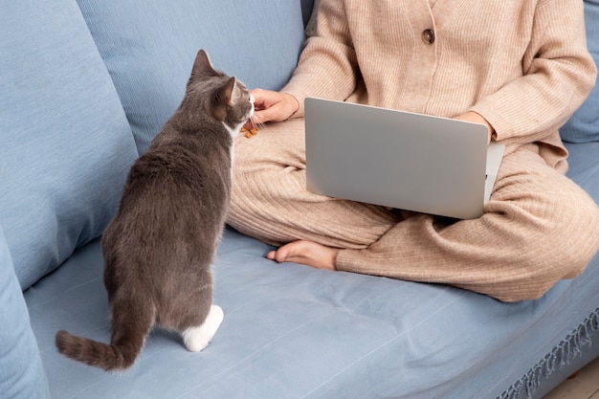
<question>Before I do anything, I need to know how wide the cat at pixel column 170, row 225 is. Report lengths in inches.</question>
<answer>About 6.0 in</answer>
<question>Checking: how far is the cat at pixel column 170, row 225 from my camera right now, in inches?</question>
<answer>About 71.5 in</answer>
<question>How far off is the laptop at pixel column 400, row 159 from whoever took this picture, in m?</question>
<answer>About 2.049 m</answer>
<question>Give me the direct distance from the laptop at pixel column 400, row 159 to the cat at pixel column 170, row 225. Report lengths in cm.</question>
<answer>About 43.4 cm</answer>
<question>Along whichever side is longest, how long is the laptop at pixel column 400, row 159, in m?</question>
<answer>About 0.317 m</answer>
